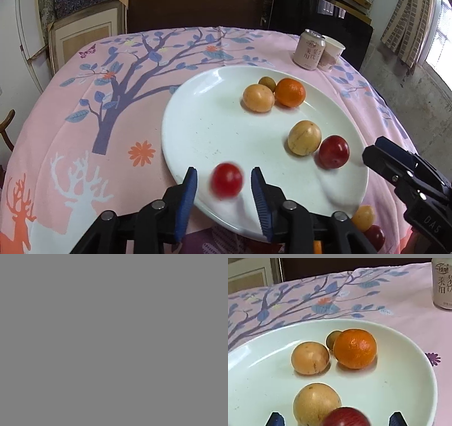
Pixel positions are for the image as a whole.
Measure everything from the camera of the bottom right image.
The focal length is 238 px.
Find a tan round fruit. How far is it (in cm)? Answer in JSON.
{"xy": [310, 358], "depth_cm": 26.0}
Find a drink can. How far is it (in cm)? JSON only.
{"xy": [450, 278], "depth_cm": 30.6}
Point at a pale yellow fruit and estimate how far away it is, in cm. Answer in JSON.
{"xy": [317, 405], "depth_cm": 19.1}
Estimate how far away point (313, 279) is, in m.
0.562
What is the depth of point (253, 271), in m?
1.150
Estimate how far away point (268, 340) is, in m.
0.314
